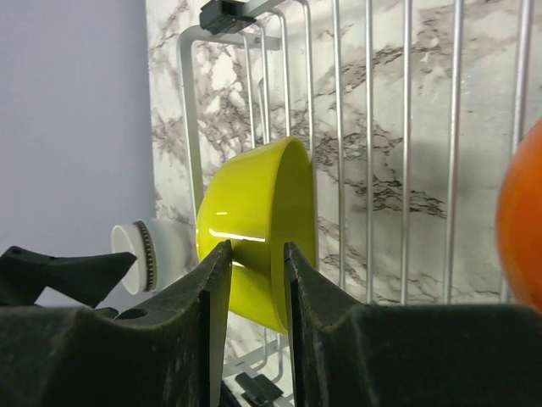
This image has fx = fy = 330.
**Question:** Suppose I mirror this picture across its horizontal axis. Would the glossy orange bowl at (520, 198) then appear on the right or left?
**Answer:** right

**Question:** If you covered the half of the photo that doesn't show the part of the glossy orange bowl at (520, 198), which half would stay visible, right or left?
**Answer:** right

